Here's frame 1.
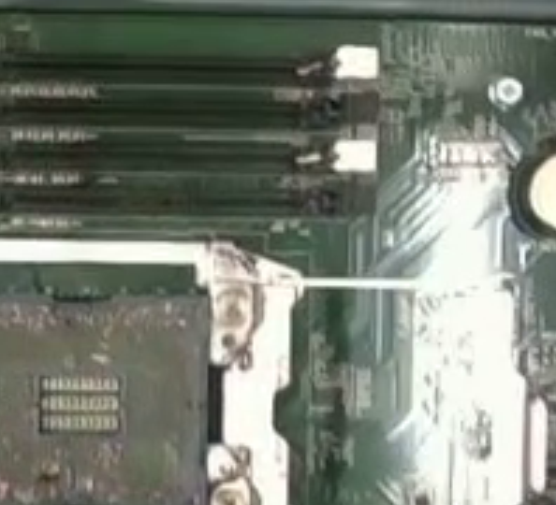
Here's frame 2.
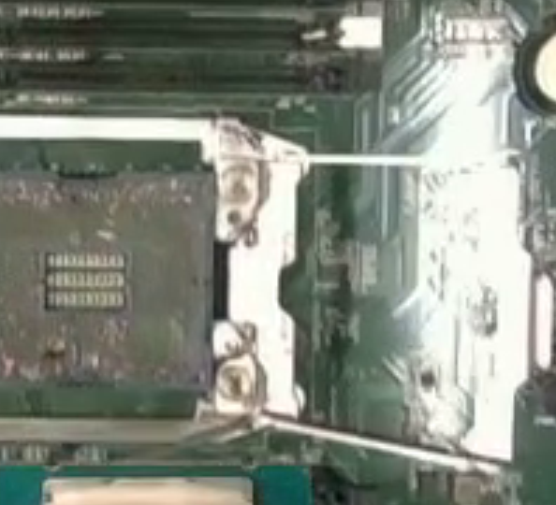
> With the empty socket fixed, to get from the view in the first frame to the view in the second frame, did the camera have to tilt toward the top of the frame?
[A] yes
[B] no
B
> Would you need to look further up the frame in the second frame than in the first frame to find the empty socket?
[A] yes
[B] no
A
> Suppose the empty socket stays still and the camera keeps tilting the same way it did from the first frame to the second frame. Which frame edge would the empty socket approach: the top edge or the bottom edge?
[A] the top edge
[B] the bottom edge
A
